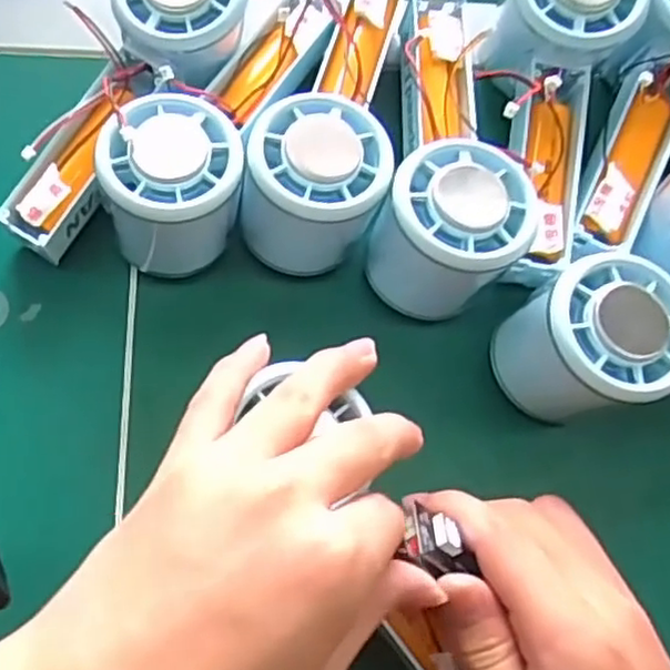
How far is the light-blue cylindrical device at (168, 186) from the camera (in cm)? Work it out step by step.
Edge pixels: (168, 92), (168, 278)
True span ≈ 7.9 cm
Span in pixels = 278 - 92 = 186 px
Focal length ≈ 760 px
Depth = focal length * true span / span in pixels = 760 * 7.9 / 186 = 32.3 cm
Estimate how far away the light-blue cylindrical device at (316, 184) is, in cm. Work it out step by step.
Edge pixels: (315, 91), (315, 275)
True span ≈ 7.8 cm
Span in pixels = 275 - 91 = 184 px
Depth = focal length * true span / span in pixels = 760 * 7.8 / 184 = 32.2 cm
